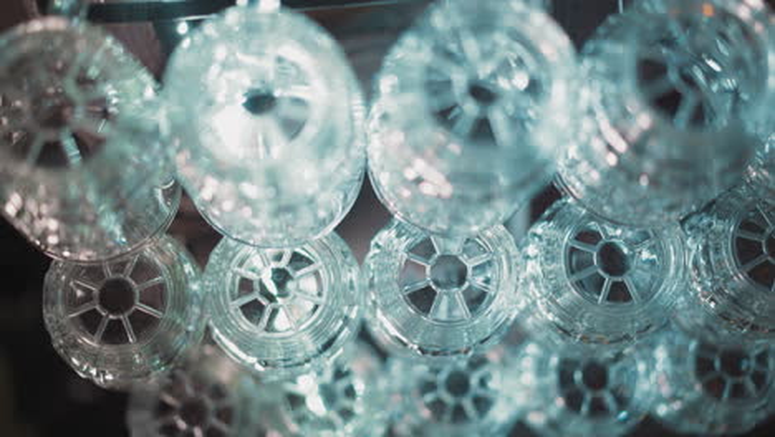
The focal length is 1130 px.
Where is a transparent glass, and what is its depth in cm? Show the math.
Position in the image: (600, 275)
Edges: (522, 262), (684, 288)
Apparent size = sqrt((684 - 522)^2 + (288 - 262)^2) = 164 px
Real size ≈ 8.0 cm
Distance = focal length * real size / apparent size = 1130 * 8.0 / 164 = 55.1 cm
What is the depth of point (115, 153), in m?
0.448
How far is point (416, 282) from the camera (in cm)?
54.7
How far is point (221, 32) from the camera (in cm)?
46.8
